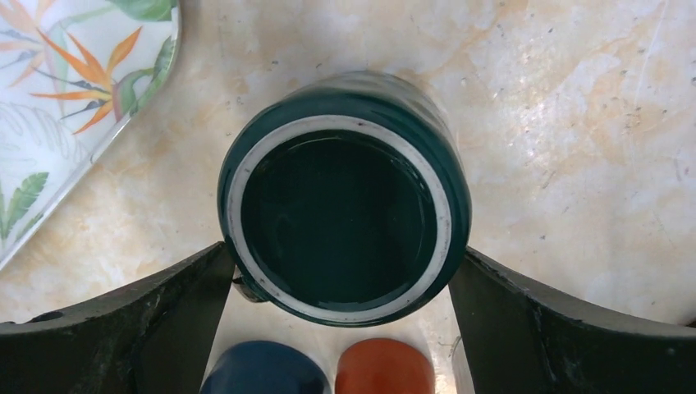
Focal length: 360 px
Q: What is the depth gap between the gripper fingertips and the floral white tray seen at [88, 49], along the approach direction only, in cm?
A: 9.8 cm.
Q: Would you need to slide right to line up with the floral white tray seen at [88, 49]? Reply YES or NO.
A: NO.
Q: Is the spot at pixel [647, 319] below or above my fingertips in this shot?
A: Below.
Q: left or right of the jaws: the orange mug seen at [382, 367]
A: Right.
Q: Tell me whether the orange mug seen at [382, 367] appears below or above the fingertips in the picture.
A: Below.
